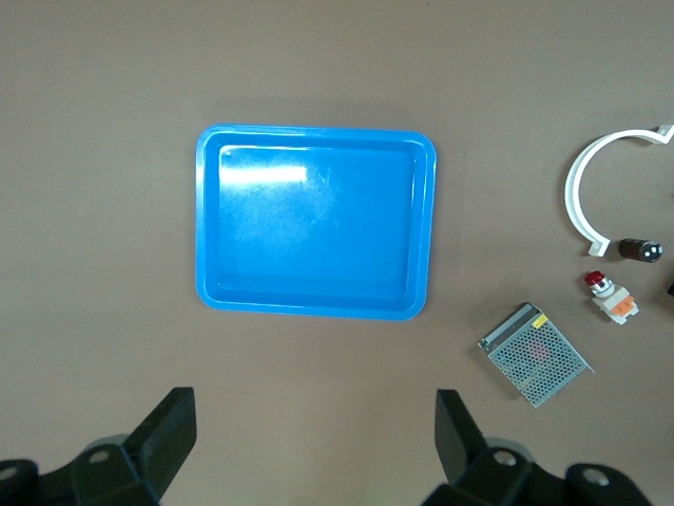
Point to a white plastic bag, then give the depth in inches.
Not in this picture.
What's the distance from my viewpoint to the point at (197, 272)? Give it in inches.
23.4
What's the range from the camera to the table at (312, 422)? Give it in inches.
25.4
Let me know the depth of the point at (92, 41). Give it in inches.
23.1
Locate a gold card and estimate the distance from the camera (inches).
Not in view.
